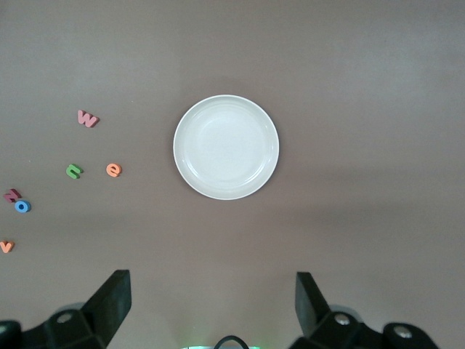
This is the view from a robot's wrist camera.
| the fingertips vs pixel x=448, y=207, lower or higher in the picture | lower |
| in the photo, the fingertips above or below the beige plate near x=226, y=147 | below |
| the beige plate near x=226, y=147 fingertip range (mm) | 400 |
